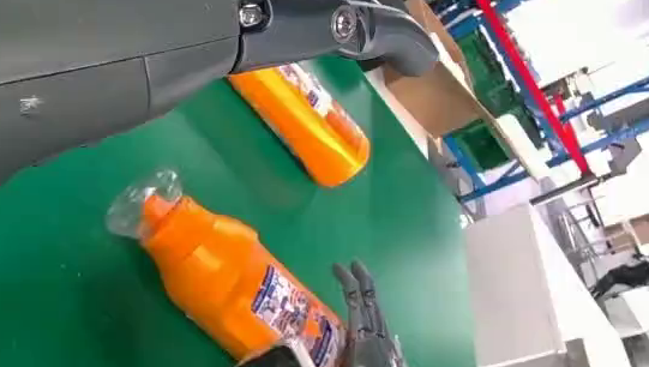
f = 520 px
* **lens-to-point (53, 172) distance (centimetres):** 33.9
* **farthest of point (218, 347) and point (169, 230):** point (218, 347)
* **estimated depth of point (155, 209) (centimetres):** 34.0
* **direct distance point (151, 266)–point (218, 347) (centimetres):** 8.1
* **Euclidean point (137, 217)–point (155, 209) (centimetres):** 1.3
